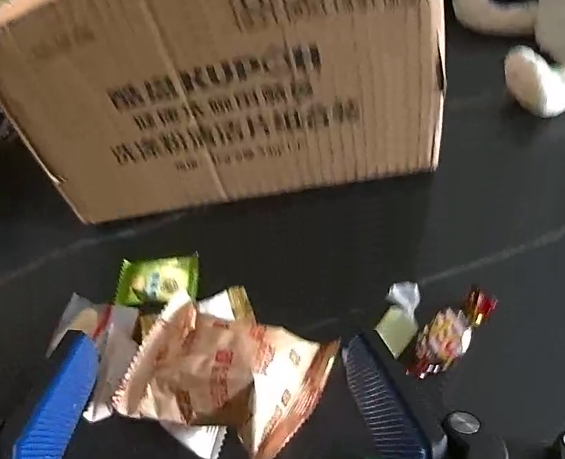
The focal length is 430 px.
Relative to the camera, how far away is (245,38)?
0.559 feet

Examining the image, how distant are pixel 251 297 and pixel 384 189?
0.100 metres

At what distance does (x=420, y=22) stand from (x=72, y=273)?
0.246 metres

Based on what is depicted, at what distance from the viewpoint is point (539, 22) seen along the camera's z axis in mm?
290

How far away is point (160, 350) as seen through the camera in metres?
0.171

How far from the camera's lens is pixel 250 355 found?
0.518 feet

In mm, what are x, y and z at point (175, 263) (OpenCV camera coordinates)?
(-59, 19, 231)

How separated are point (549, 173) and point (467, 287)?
0.338ft

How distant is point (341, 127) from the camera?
213mm

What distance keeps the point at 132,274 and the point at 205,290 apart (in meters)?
0.044

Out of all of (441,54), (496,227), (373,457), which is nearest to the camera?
(373,457)

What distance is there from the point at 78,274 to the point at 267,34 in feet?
0.608

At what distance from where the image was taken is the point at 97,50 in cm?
16.7

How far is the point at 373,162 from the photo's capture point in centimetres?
23.4

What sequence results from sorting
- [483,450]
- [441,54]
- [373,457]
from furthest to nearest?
[441,54], [373,457], [483,450]

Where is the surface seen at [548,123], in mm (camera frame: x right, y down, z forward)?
(192, -72, 254)

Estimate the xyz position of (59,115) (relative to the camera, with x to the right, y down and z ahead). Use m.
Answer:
(-0.114, -0.059, 0.192)

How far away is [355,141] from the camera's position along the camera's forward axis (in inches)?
8.69

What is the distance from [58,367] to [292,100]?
0.512ft

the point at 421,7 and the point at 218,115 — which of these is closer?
the point at 421,7

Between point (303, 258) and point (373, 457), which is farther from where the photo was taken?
point (303, 258)

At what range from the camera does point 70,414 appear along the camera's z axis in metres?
0.092

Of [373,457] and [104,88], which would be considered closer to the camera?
[373,457]
